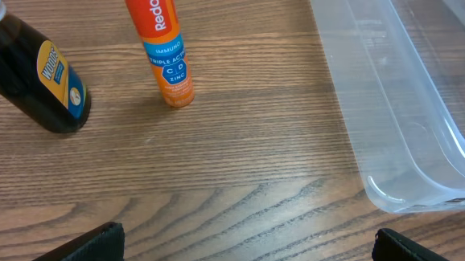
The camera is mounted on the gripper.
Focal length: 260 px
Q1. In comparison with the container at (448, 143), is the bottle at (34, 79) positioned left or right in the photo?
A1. left

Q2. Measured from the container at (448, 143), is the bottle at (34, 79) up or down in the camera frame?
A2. up

